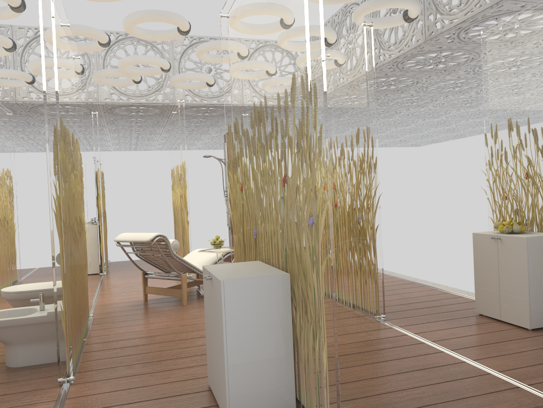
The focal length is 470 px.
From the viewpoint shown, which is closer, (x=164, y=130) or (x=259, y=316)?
(x=259, y=316)

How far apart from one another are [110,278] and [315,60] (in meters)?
5.96

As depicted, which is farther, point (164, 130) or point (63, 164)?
point (164, 130)

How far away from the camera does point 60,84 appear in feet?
10.1

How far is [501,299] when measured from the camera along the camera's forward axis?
389 centimetres

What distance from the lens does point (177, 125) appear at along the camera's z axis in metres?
7.05

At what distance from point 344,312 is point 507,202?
1.79m

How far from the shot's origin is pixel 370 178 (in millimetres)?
4095

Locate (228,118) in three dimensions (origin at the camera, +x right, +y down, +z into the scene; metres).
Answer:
(-0.33, -0.66, 3.65)

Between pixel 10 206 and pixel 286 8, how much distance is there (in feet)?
20.0

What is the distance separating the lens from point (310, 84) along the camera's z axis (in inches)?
81.5

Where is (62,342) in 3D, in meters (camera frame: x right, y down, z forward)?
(-1.38, 0.91, 3.10)

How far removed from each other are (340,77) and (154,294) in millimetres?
3097

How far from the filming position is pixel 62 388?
2.93m

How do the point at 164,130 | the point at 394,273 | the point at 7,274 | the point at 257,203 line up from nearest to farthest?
the point at 257,203 < the point at 7,274 < the point at 394,273 < the point at 164,130

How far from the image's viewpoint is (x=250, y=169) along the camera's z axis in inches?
121

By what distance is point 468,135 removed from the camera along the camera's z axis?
1500 cm

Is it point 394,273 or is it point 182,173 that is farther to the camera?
point 394,273

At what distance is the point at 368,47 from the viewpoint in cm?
416

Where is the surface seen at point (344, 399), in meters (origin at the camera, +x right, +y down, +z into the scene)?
(0.40, 1.07, 2.57)

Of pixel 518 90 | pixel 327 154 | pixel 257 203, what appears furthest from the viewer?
pixel 518 90

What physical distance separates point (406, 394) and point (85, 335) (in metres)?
2.58

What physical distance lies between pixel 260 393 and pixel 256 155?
4.53 feet
